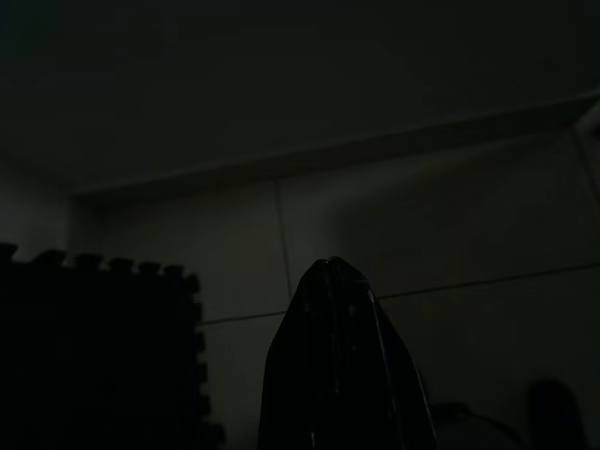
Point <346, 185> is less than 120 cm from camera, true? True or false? True
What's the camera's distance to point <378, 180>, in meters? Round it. I'd estimate 0.82 m.
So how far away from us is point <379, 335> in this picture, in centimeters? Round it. Maybe 7 cm.
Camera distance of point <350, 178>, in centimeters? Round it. 82 cm or so.
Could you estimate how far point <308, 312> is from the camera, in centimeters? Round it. About 8 cm from the camera.
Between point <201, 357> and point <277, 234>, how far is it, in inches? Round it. Close to 11 in.
